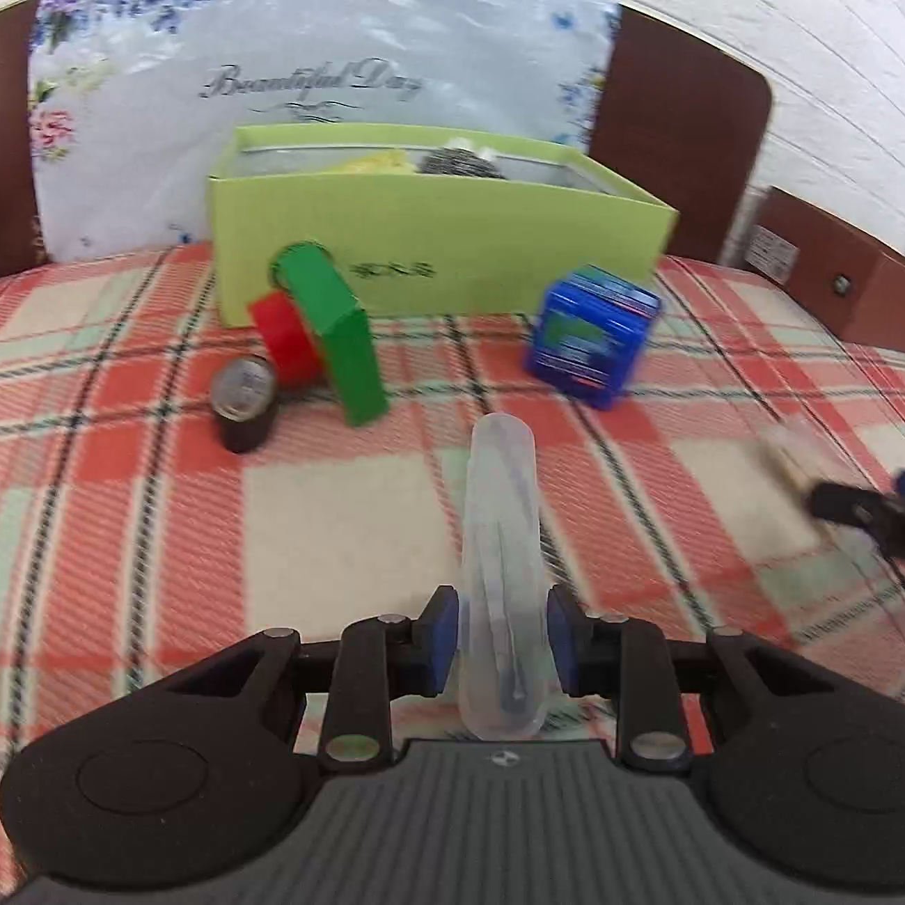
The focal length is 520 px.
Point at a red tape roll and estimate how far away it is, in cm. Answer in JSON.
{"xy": [285, 342], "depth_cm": 20.2}
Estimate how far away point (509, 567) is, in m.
0.161
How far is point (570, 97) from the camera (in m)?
0.356
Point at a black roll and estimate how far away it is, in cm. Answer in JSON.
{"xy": [244, 404], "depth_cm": 19.2}
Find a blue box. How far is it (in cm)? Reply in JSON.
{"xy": [592, 342], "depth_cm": 24.7}
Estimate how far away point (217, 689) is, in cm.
7.9
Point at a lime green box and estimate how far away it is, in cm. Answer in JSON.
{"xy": [442, 237], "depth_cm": 25.9}
